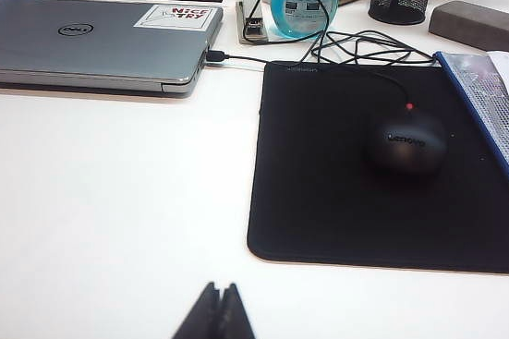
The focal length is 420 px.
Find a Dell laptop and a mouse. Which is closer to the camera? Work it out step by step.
Dell laptop: at (21, 41), depth ~ 47.3 cm
Mouse: at (405, 143), depth ~ 31.1 cm
Depths: 31.1 < 47.3
Answer: mouse
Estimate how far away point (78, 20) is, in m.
0.529
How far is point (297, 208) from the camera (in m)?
0.291
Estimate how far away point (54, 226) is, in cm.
27.7
